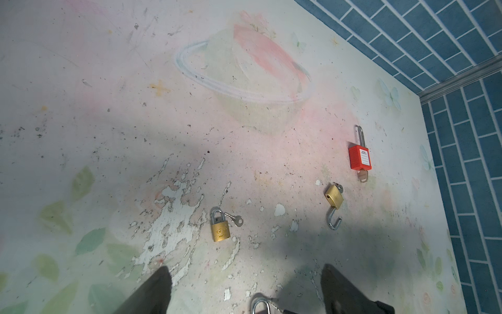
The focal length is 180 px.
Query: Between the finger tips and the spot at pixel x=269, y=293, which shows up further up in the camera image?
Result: the finger tips
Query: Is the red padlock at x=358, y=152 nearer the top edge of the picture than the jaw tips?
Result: yes
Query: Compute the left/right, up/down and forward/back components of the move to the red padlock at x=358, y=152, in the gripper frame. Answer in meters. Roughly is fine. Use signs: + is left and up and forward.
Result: -0.24, -0.04, 0.28
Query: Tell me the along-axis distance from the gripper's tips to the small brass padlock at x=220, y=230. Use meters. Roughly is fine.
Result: 0.10
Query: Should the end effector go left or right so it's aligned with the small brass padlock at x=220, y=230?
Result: left
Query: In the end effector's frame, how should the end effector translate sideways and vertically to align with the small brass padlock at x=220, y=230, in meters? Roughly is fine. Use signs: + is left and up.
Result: 0.03, -0.07
